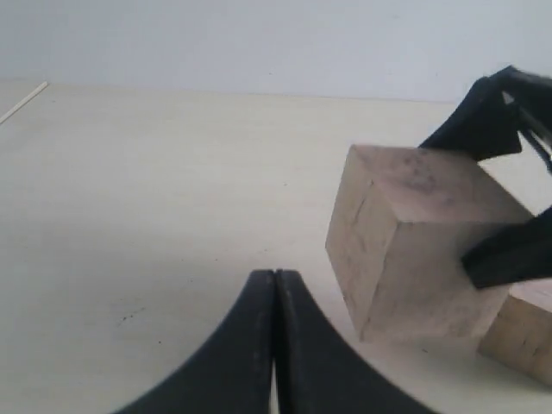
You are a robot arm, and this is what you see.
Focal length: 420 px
**Question:** Depth of the spot at pixel (x=206, y=153) from the viewer? Answer in a sentence.
**Answer:** Its depth is about 51.9 cm.

**Question:** Need depth of the spot at pixel (x=260, y=40) from the camera. Tell me briefly.
**Answer:** Estimated at 63.1 cm.

**Question:** What's the camera's distance to the spot at pixel (x=75, y=386)? Answer in a sentence.
**Answer:** Its depth is about 27.9 cm.

**Question:** If you measured straight from the spot at pixel (x=75, y=386) to the spot at pixel (x=316, y=365) with a ruler, what would you get? Tell me briefly.
**Answer:** roughly 26.7 cm

**Question:** Find the distance between the spot at pixel (x=241, y=39) and the camera. Tell me briefly.
**Answer:** Roughly 63.0 cm.

**Question:** What's the z-distance of the spot at pixel (x=389, y=54) from the camera? Tell me briefly.
**Answer:** Looks like 64.6 cm.

